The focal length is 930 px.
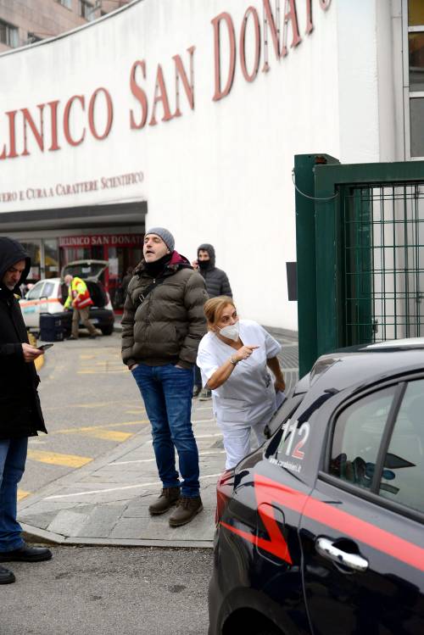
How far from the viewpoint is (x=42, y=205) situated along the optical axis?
104 feet

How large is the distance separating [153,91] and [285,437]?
2417cm

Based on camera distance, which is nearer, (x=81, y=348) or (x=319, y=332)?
(x=319, y=332)

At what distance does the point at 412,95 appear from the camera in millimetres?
9578

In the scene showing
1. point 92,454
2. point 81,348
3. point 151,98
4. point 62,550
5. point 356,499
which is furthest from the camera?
point 151,98

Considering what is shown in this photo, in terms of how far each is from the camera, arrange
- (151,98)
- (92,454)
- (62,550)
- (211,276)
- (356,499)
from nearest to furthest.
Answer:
1. (356,499)
2. (62,550)
3. (92,454)
4. (211,276)
5. (151,98)

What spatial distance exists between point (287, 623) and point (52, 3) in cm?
5727

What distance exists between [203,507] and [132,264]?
24.1 meters

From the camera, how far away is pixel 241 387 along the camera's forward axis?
18.2 ft

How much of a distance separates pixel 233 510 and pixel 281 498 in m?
0.29

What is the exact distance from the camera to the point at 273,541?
2816mm

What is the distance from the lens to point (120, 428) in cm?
1034

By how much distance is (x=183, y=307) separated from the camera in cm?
603

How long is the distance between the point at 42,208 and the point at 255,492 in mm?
29399

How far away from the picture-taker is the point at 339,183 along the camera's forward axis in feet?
18.0

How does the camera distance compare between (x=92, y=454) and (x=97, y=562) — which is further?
(x=92, y=454)

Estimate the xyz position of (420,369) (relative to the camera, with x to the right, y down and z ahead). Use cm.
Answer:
(59, 15, 265)

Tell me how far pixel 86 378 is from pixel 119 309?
14785 mm

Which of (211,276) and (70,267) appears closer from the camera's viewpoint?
(211,276)

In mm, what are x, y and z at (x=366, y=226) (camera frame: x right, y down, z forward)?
(931, -546, 5605)

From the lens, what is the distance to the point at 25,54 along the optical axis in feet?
105

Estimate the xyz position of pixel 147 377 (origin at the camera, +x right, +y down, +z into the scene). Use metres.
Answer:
(-0.42, 0.39, 6.01)

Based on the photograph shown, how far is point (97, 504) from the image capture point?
22.1 ft
